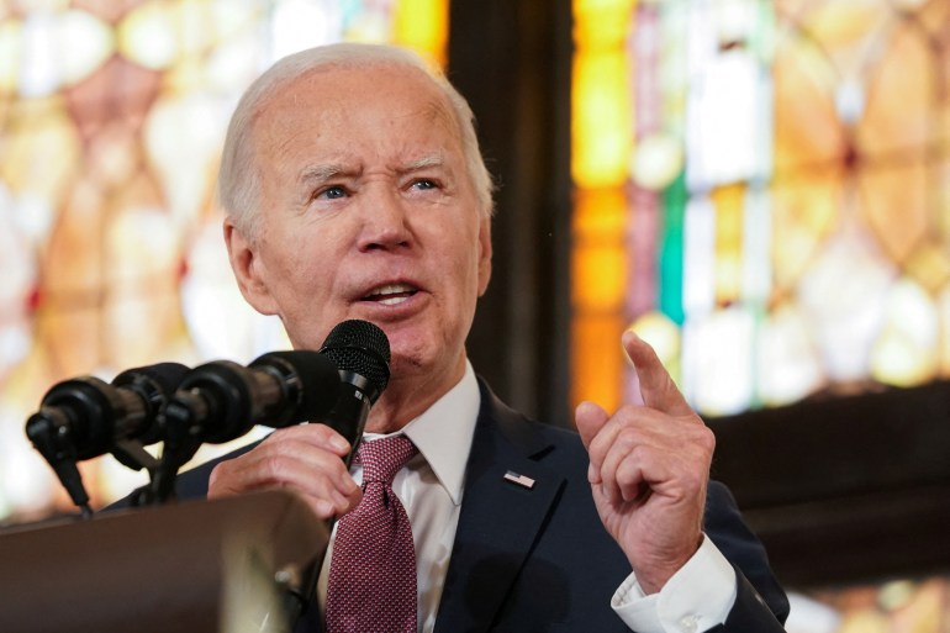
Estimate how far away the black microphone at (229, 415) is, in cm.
406.6
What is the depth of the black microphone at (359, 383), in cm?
472.7
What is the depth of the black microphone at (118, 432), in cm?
407.0
